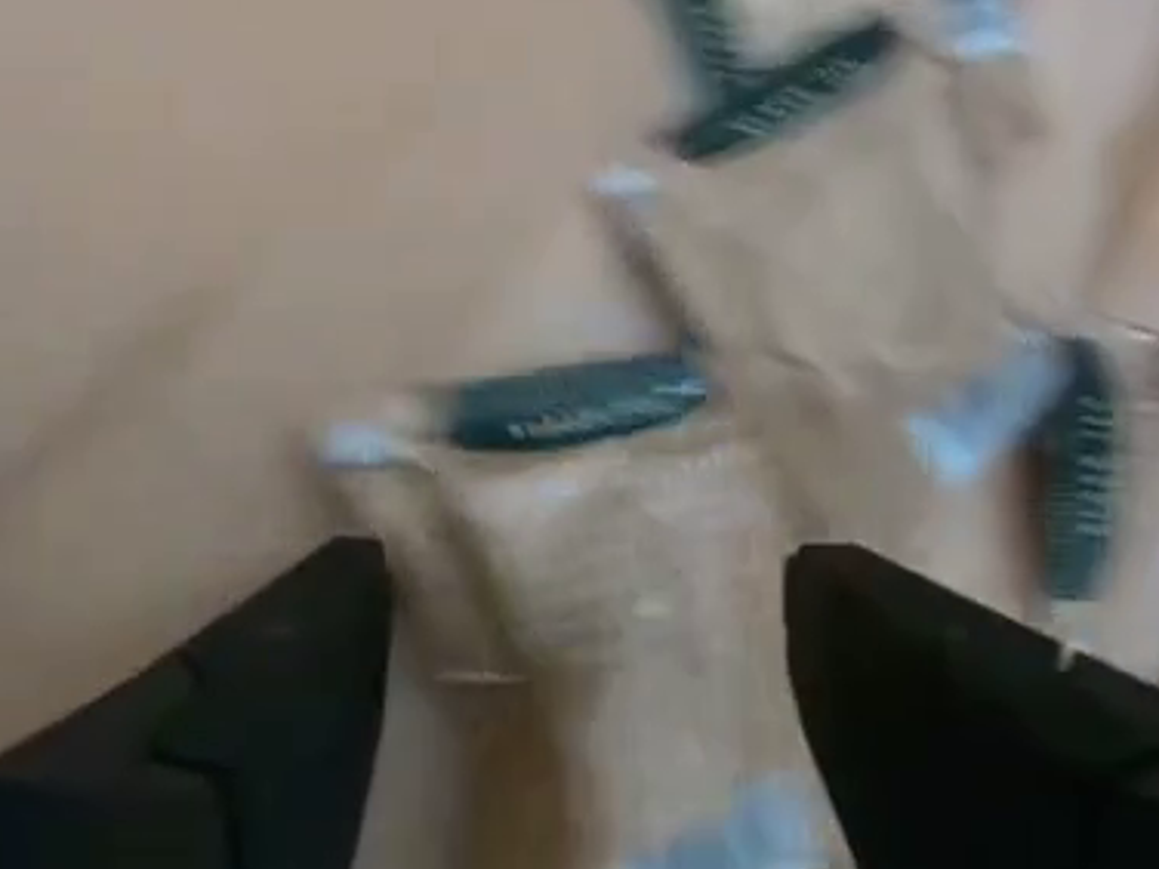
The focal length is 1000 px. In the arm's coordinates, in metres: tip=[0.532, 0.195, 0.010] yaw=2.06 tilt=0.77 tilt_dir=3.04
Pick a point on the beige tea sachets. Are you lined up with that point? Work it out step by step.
Beige tea sachets: pixel (639, 559)
Going straight down, the gripper lands at: (585, 560)
Error right in the image ~ 0.004 m
Error up in the image ~ 0.000 m
Image right, in the arm's axes = (cos(yaw), sin(yaw)) = (cos(2.06), sin(2.06)) = (-0.470, 0.883)
Image up, in the arm's axes = (-sin(yaw), cos(yaw)) = (-0.883, -0.470)
Move = error right * image right + error up * image up = 0.004 * (-0.470, 0.883) + 0.000 * (-0.883, -0.470) = (-0.002, 0.004) m
New position = tip + move = (0.532, 0.195) + (-0.002, 0.004) = (0.530, 0.199) m
Length of the move = sqrt((-0.002)**2 + 0.004**2) = 0.004 m
Lined up (within 0.02 m)? 0.004 < 0.02, so yes
